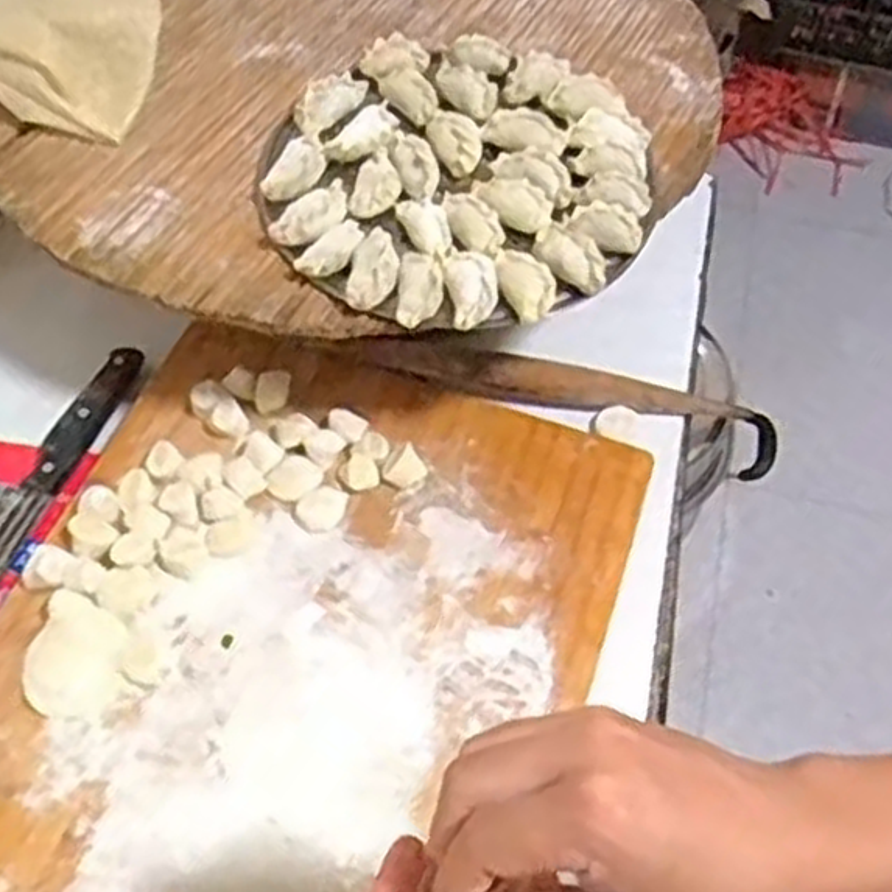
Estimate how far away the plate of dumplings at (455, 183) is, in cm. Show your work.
Opposite edges: (258, 188), (651, 188)
True size ≈ 26.4 cm
Size in pixels = 651 - 258 = 393 px
Focal length ≈ 1090 px
Distance from the camera = focal length × true size / size in pixels = 1090 × 26.4 / 393 = 73.2 cm
